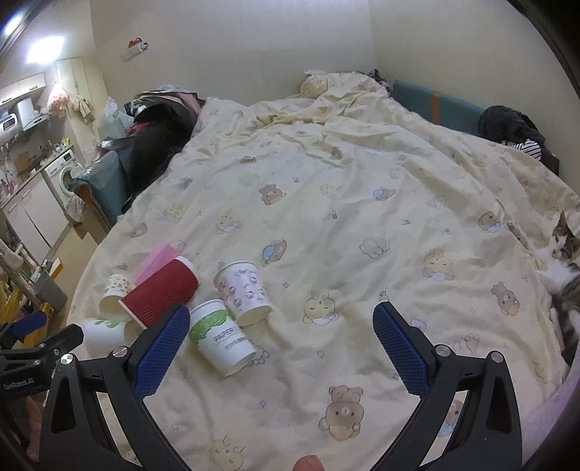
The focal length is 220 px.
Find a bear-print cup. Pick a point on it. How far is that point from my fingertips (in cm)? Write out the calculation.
Where the fingertips would meet: pixel (282, 302), depth ≈ 12.9 cm
Bear-print cup: pixel (238, 283), depth ≈ 28.5 cm
Forward = object depth − fingertip depth = 28.5 − 12.9 = 15.6 cm
Right of the fingertips ≈ -5.6 cm
Down from the fingertips ≈ 1.9 cm
Distance = √(forward² + right² + down²) = √(15.6² + (-5.6)² + 1.9²) = 16.7 cm
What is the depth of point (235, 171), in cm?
61.4
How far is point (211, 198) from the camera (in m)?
0.526
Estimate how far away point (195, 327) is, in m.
0.237
